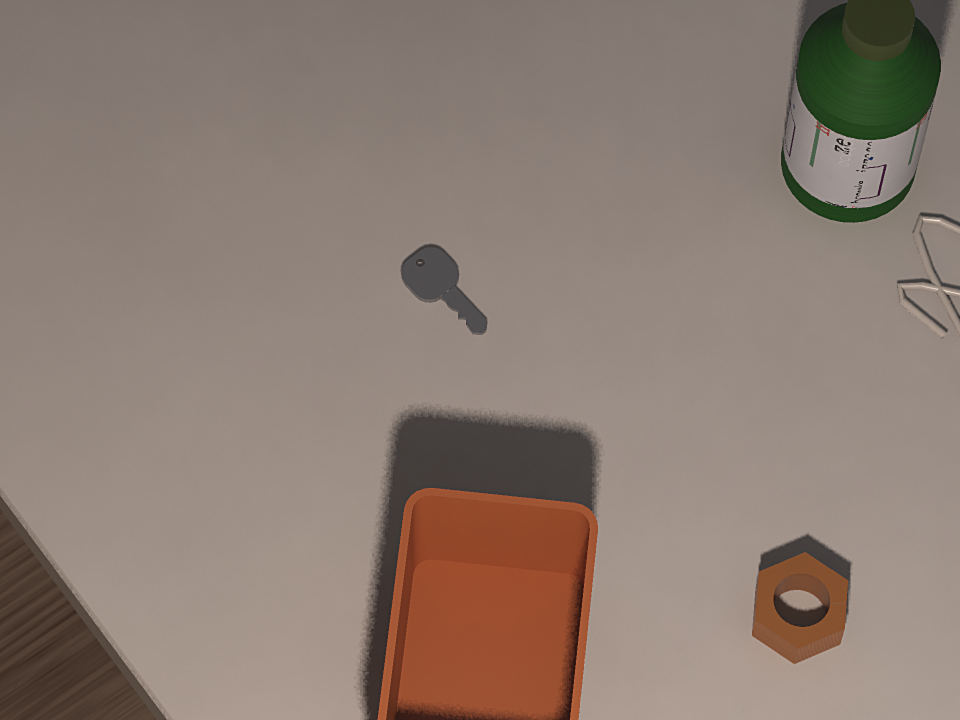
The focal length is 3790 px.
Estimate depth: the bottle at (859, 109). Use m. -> Approx. 1.6 m
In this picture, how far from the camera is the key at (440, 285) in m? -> Approx. 1.7 m
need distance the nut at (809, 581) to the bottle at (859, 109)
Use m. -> Approx. 0.2 m
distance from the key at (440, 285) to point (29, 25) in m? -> Approx. 0.2 m
